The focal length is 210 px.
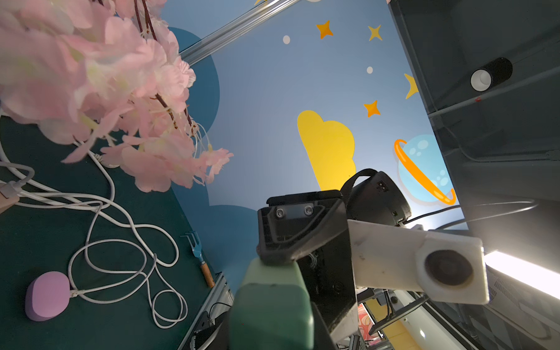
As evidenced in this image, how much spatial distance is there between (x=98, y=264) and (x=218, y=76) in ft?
2.050

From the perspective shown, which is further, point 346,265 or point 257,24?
point 257,24

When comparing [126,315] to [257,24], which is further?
[257,24]

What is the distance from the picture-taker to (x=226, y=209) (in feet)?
2.532

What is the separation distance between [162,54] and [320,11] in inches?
29.93

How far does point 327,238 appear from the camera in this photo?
128 millimetres

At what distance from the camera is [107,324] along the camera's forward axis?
331 millimetres

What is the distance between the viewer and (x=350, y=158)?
77.5 cm

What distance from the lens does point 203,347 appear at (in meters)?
0.465

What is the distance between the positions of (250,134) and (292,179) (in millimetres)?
217

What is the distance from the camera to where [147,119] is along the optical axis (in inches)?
5.36

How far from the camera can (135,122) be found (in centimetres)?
12.9

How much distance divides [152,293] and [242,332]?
0.508m

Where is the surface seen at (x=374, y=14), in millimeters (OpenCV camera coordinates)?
(316, -503, 758)

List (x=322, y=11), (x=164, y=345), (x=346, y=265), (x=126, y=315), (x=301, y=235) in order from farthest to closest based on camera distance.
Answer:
(x=322, y=11) > (x=164, y=345) > (x=126, y=315) > (x=346, y=265) > (x=301, y=235)

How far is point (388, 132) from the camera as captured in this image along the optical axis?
77.2 cm

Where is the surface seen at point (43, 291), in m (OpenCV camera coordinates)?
(-0.327, 0.149, 0.260)

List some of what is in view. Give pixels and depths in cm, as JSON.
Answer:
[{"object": "case", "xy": [271, 309], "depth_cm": 7.5}]
